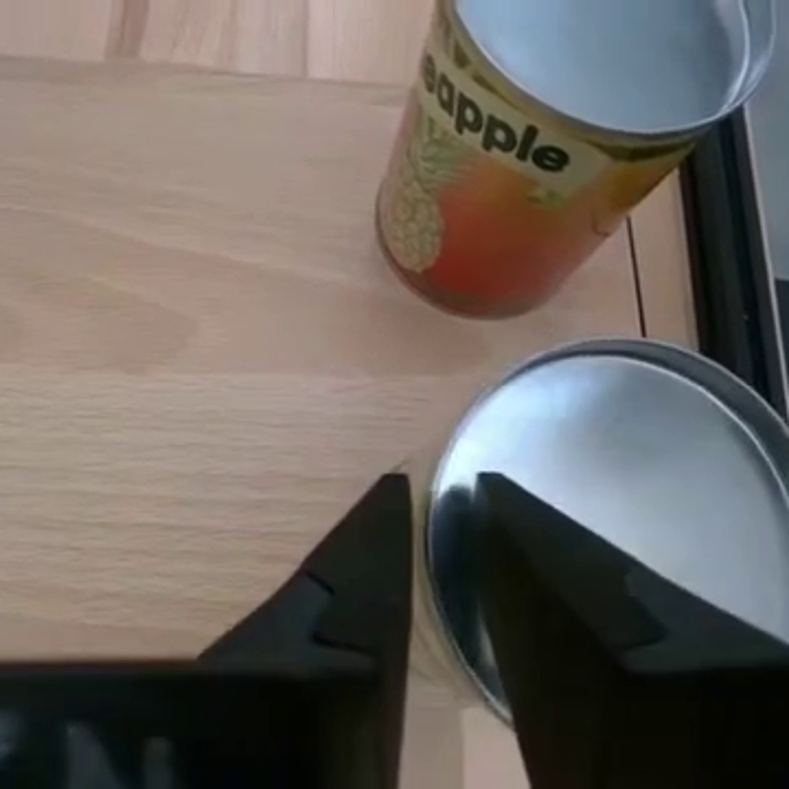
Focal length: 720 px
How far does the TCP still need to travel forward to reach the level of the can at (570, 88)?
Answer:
about 0.052 m
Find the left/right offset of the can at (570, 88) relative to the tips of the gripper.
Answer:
0.026 m right
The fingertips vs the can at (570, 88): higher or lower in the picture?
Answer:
lower
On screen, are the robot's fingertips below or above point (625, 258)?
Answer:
below
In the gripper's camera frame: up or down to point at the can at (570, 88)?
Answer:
up
